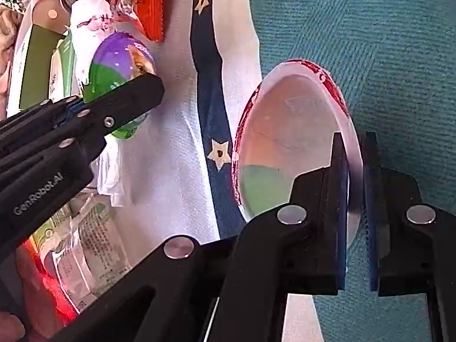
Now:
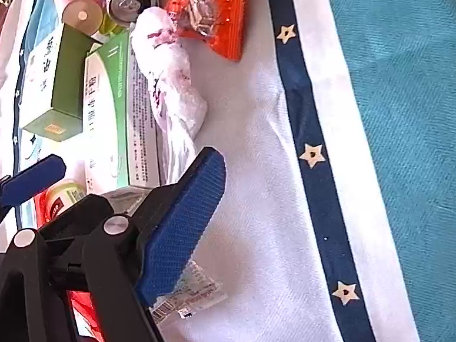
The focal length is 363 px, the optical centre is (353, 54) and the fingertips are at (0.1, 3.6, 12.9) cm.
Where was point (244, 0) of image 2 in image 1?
out of view
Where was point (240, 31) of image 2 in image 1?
[161, 7]
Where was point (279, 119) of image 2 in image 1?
[190, 109]
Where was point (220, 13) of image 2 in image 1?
out of view
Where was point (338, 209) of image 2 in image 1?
[242, 224]
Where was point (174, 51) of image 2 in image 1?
[100, 38]
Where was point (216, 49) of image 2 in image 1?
[144, 31]
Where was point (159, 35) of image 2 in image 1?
[89, 23]
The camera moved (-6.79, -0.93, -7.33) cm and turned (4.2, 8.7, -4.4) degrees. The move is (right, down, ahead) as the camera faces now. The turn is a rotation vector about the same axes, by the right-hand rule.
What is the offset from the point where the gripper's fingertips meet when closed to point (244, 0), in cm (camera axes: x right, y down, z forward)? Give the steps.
In image 1: out of view, so can't triangulate
Depth by eye ≈ 26.4 cm
Right of the camera ≈ -8.2 cm
Down from the camera ≈ -4.1 cm
From the fingertips = (right, down, depth) - fingertips = (-8.2, -4.1, 26.4) - (0.1, 3.6, 12.9) = (-8.3, -7.7, 13.5) cm
Between the fingers? no
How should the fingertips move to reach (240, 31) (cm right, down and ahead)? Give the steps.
In image 1: (161, 7)
Lens distortion: too large to triangulate
Depth by eye ≈ 26.5 cm
Right of the camera ≈ -8.5 cm
Down from the camera ≈ -1.8 cm
From the fingertips = (right, down, depth) - fingertips = (-8.5, -1.8, 26.5) - (0.1, 3.6, 12.9) = (-8.6, -5.4, 13.6) cm
Between the fingers? no
